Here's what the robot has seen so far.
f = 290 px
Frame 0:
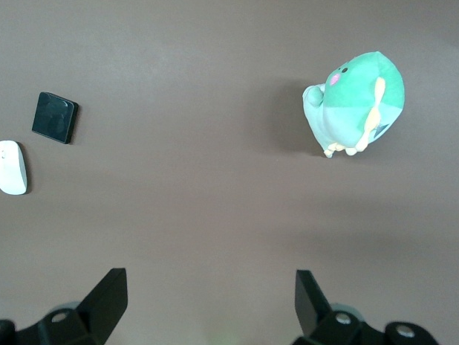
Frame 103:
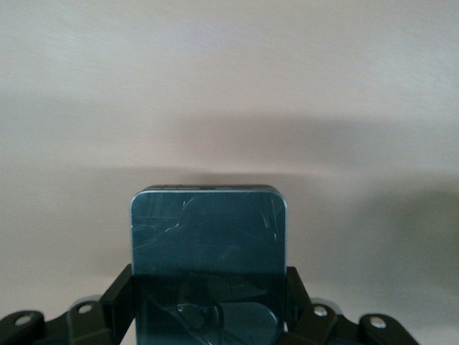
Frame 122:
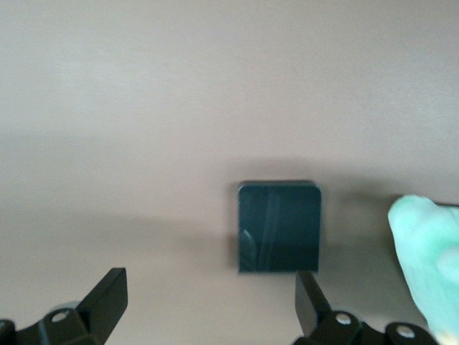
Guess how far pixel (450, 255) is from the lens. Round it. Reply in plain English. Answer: The estimated depth of pixel (450, 255) from the camera is 0.18 m.
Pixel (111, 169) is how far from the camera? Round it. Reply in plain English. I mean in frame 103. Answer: The distance between the lens and pixel (111, 169) is 0.21 m.
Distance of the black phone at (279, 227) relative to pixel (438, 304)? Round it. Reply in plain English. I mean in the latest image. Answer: The vector from pixel (438, 304) to the black phone at (279, 227) has a length of 0.13 m.
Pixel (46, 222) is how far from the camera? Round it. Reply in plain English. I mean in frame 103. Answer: Relative to the camera, pixel (46, 222) sits at a depth of 0.22 m.
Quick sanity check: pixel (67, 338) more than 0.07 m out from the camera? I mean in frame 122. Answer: Yep.
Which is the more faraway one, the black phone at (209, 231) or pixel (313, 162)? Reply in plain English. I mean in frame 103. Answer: Given the black phone at (209, 231) and pixel (313, 162), the farther one from the lens is pixel (313, 162).
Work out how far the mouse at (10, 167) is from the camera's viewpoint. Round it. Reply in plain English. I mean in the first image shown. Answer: The mouse at (10, 167) appears at a camera distance of 0.58 m.
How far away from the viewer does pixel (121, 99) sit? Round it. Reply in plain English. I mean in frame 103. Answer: Pixel (121, 99) lies at roughly 0.19 m from the camera.
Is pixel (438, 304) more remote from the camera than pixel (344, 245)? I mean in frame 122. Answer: Nope.
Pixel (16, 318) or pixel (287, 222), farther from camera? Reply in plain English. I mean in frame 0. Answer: When pixel (16, 318) and pixel (287, 222) are compared by camera distance, the farther is pixel (16, 318).
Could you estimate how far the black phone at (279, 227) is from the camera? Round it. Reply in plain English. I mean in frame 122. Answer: The distance from the camera to the black phone at (279, 227) is 0.25 m.
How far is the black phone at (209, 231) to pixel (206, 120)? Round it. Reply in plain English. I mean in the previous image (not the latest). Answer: The vector from the black phone at (209, 231) to pixel (206, 120) has a length of 0.09 m.
